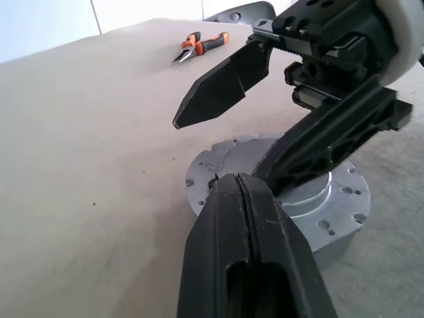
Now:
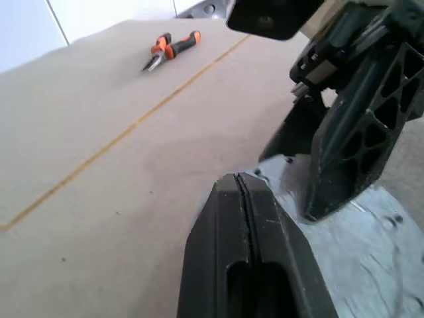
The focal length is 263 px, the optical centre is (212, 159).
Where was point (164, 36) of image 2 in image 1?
[194, 34]
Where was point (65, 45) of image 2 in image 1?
[98, 34]
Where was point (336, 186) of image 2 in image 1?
moved
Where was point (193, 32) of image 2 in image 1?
[222, 33]
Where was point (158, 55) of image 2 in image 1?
[188, 50]
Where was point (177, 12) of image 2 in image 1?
[204, 17]
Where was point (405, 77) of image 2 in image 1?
moved
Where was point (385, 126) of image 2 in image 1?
on the gripper
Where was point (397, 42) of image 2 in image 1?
moved
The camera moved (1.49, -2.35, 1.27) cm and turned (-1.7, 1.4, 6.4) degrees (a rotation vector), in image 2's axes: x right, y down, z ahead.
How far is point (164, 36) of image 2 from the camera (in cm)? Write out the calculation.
Same point in image 1: (194, 34)
Lens distortion: small
Without the rotation = (194, 34) rotated by (1.7, -1.4, -6.4) degrees = (173, 27)
Disparity in x = 173 − 164 = 9 px, too small to triangulate
Estimated depth ≈ 46.9 cm
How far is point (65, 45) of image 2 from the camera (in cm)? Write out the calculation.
Same point in image 1: (98, 34)
Lens distortion: small
Without the rotation = (98, 34) rotated by (1.7, -1.4, -6.4) degrees = (75, 37)
Disparity in x = 75 − 65 = 10 px
Pixels from centre = 75 − 212 = -137 px
Depth = (focal length × move right − pixels from centre × move ahead) / disparity = (263 × 1.49 − (-137) × 1.27) / 10 = (391.87 − (-173.99)) / 10 = 565.86 / 10 = 56.6 cm
